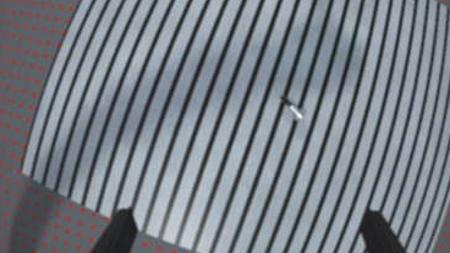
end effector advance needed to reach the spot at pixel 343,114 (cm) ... 25.6
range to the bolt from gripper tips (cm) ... 26.1
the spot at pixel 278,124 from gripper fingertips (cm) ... 26.5
